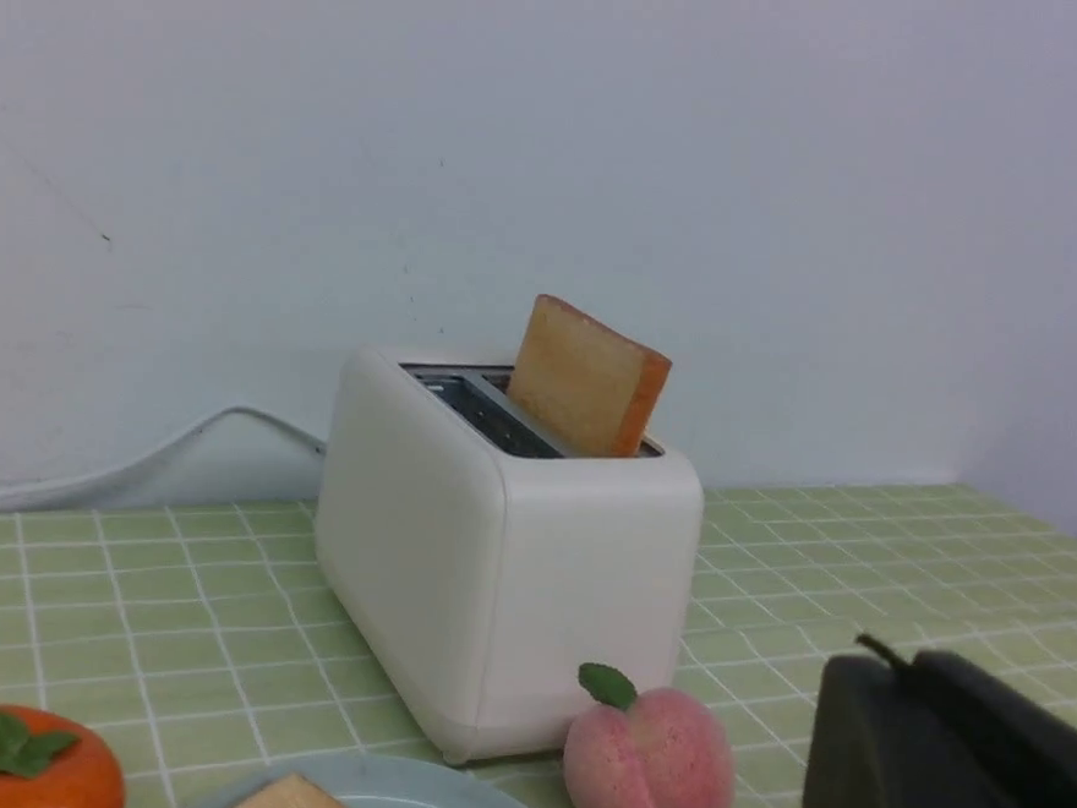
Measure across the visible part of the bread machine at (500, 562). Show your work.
Physical size: about 16.6 cm
Edge pixels: (468, 761), (522, 435)
Apparent size = sqrt((522 - 468)^2 + (761 - 435)^2) = 330 px
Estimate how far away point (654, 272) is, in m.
0.882
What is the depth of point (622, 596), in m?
0.529
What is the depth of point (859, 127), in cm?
90.0
